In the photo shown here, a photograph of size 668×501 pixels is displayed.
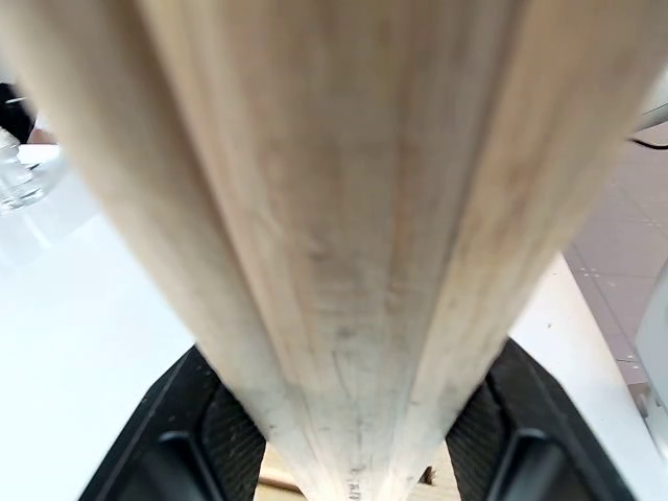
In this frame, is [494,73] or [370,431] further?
[370,431]

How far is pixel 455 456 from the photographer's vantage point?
0.233ft

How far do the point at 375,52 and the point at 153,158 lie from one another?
0.090ft

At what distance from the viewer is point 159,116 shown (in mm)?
35

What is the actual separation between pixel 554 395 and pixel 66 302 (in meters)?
0.531

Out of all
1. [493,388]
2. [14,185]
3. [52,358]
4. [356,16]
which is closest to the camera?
[356,16]

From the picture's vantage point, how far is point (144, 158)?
37 millimetres

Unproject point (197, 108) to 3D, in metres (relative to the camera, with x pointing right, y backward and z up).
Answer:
(-0.016, -0.035, 0.018)

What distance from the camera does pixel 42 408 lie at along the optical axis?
0.298 meters

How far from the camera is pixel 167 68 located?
0.034 metres

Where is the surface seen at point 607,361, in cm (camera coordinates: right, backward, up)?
(25.6, -30.8, -8.8)

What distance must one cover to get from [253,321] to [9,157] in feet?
2.763

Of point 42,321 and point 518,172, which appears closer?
point 518,172

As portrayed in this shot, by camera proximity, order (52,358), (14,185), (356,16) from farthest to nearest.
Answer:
(14,185)
(52,358)
(356,16)

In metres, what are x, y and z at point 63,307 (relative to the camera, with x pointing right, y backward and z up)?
(-0.358, -0.402, -0.046)

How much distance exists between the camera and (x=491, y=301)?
1.89 inches

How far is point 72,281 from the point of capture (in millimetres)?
440

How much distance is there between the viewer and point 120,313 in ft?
1.277

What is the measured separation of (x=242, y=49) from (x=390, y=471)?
8.7 centimetres

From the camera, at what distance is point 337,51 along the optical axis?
3.2 cm

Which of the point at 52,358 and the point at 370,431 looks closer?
the point at 370,431

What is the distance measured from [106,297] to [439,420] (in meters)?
0.476
